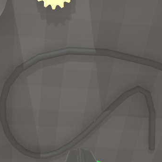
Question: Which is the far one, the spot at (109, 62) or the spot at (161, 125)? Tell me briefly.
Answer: The spot at (161, 125) is the more distant one.

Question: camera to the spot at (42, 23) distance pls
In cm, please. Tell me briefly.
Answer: It's about 20.8 centimetres away.

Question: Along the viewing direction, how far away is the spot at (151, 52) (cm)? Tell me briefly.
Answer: Looks like 23.4 centimetres.

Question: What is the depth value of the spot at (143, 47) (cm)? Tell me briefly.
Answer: 23.1 centimetres, roughly.

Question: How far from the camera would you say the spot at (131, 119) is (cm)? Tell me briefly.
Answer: 26.5 centimetres, roughly.

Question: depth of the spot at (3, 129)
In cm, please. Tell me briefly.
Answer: Roughly 24.2 centimetres from the viewpoint.

